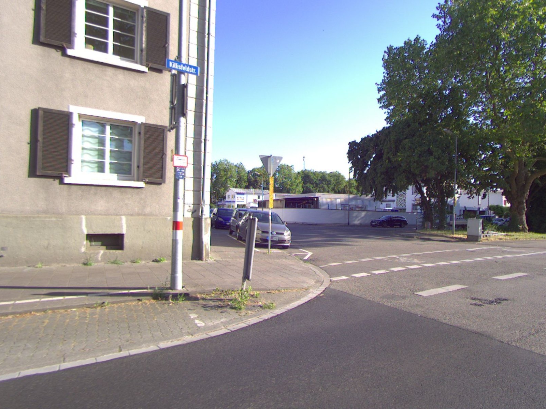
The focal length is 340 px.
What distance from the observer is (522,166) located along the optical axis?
26.7 m

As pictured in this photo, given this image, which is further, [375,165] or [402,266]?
[375,165]

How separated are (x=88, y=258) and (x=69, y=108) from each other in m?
3.36

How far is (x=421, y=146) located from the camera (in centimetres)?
2259

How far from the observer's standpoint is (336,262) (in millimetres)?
9747

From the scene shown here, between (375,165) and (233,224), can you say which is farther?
(375,165)

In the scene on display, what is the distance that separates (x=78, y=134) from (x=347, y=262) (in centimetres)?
762

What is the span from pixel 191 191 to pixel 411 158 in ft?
58.9

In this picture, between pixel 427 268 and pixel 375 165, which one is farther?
pixel 375 165

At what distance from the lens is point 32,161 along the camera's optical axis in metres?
7.64

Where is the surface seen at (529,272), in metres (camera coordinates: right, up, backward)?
(6.35, -1.63, -7.99)

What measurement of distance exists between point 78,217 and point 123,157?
1761 millimetres

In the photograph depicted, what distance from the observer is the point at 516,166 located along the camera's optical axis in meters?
26.6

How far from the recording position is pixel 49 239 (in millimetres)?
7740

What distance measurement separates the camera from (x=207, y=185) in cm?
954

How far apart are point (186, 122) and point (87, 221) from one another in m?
3.39

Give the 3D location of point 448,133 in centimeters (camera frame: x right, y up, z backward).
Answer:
(1260, 492, -2345)

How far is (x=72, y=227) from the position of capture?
7.97 meters

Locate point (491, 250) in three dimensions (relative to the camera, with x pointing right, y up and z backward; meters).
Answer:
(8.55, -1.72, -12.67)

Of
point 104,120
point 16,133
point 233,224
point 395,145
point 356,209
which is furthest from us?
point 356,209

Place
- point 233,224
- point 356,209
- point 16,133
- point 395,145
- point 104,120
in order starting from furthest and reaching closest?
point 356,209 > point 395,145 > point 233,224 > point 104,120 > point 16,133

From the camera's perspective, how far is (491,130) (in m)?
21.7

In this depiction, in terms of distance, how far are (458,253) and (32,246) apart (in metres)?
12.4
